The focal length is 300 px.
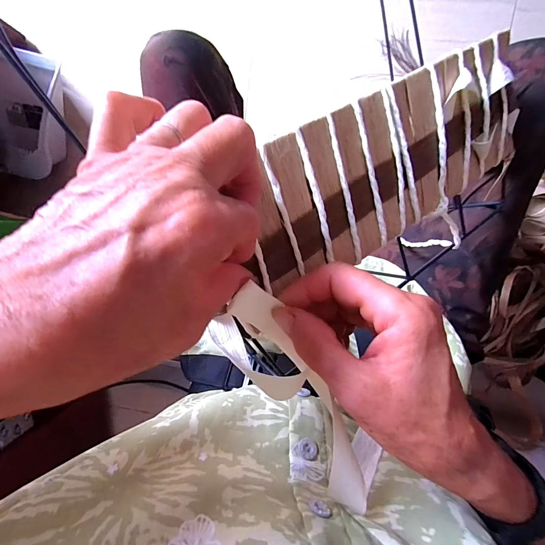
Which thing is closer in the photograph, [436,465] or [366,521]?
[436,465]

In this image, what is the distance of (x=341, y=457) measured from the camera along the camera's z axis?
158 millimetres

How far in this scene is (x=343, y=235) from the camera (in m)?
0.208

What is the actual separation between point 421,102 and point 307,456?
0.256 meters

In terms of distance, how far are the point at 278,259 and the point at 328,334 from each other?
2.24 inches

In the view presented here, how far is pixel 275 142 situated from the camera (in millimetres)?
174

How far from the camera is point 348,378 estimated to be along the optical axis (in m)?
0.145

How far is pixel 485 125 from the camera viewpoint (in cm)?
25.2

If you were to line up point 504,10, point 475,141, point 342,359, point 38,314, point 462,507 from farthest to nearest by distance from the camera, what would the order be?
point 504,10 → point 475,141 → point 462,507 → point 342,359 → point 38,314

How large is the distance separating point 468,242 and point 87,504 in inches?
15.48

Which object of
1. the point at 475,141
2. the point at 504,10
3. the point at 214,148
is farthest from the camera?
the point at 504,10

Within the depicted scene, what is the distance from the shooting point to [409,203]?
0.754ft

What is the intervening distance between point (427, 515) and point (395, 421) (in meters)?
0.074

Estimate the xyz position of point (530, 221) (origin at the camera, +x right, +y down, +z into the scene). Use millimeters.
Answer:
(631, -126, 742)

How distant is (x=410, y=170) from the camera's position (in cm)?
21.9

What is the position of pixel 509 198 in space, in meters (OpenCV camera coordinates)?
(0.248, -0.078, 0.317)

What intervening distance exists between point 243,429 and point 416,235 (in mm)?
308

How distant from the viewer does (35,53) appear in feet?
2.682

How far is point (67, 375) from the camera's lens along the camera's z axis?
9.0 cm

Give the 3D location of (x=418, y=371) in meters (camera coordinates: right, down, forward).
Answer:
(0.066, 0.045, 0.137)

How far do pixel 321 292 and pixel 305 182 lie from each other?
0.230 feet

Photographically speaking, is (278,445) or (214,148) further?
(278,445)

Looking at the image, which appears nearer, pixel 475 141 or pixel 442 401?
pixel 442 401
